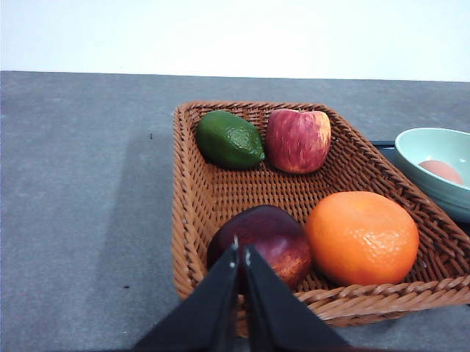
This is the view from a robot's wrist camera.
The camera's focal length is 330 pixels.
Question: I want to know how far the orange at pixel x=363, y=236 is from the camera. Round it. Reply in plain English.
Answer: The orange at pixel x=363, y=236 sits 22 cm from the camera.

Question: 10 cm of clearance, enough for the green fruit at pixel x=228, y=139? Answer yes or no.
Answer: Yes.

Question: Could you tell me how long the green fruit at pixel x=228, y=139 is in the real world? Round it. Reply in plain English.
Answer: Physically, the green fruit at pixel x=228, y=139 is about 8 cm in length.

Question: Depth of the green fruit at pixel x=228, y=139 from the viewer? Round it. Reply in plain English.
Answer: Along the camera's viewing axis, the green fruit at pixel x=228, y=139 is 35 cm out.

